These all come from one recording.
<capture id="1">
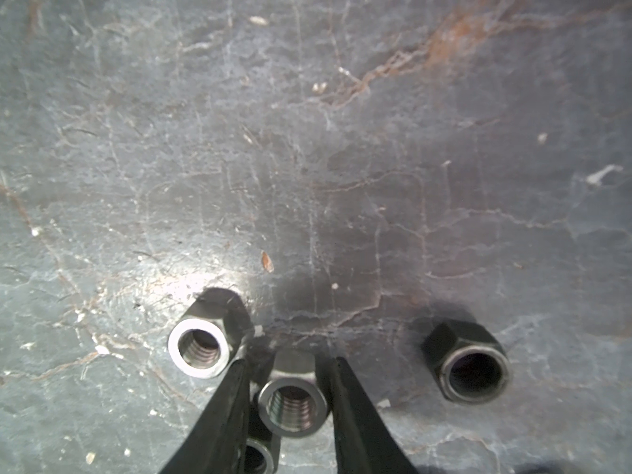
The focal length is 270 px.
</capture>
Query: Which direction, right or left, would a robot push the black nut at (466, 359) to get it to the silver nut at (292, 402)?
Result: left
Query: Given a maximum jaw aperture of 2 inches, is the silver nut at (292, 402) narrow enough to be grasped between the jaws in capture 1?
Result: Yes.
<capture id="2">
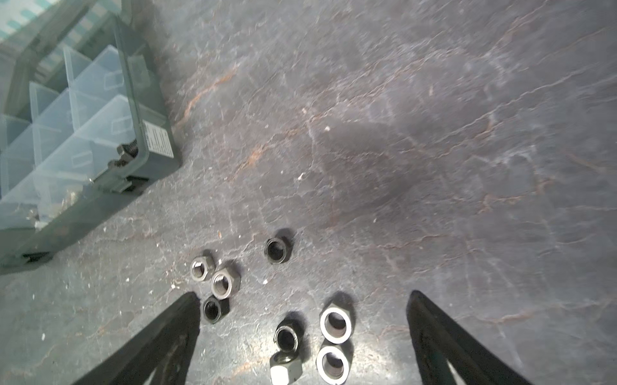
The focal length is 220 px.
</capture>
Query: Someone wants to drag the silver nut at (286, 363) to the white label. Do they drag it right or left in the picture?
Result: left
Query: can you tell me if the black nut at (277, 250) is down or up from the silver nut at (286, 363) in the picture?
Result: up
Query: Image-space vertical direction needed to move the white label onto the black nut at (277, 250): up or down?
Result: down
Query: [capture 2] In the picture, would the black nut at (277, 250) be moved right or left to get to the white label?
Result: left
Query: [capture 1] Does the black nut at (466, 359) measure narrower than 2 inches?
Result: Yes.
